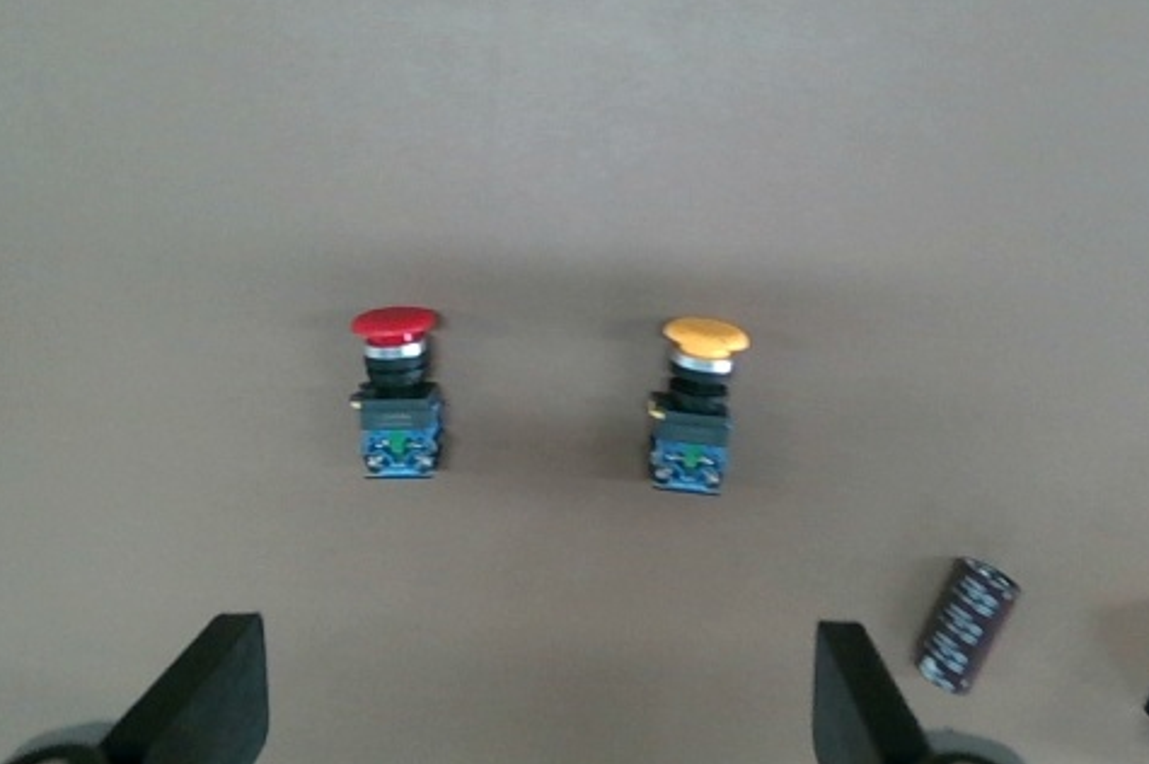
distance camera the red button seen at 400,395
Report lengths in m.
0.437 meters
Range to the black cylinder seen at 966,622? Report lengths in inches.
18.1 inches
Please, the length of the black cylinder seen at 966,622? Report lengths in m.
0.067 meters
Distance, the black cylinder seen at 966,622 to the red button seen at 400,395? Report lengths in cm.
29.7 centimeters
